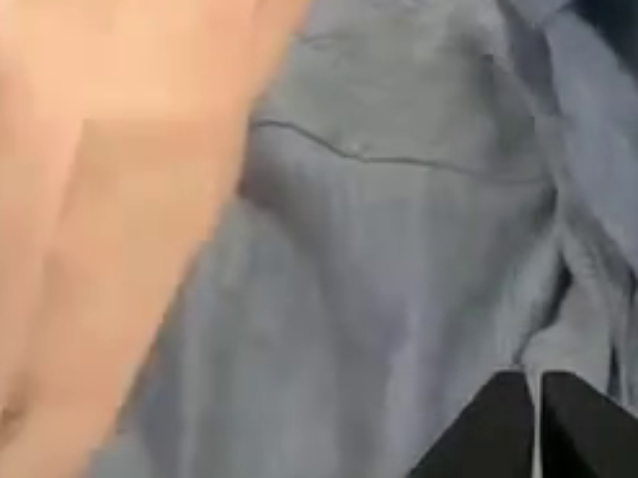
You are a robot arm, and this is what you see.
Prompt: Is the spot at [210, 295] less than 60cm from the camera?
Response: Yes.

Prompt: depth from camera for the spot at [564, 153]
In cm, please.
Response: I'd estimate 23.0cm.

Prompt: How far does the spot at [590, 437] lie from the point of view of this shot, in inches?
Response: Maybe 3.1in.

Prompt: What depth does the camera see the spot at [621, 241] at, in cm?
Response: It's about 22.1cm away.

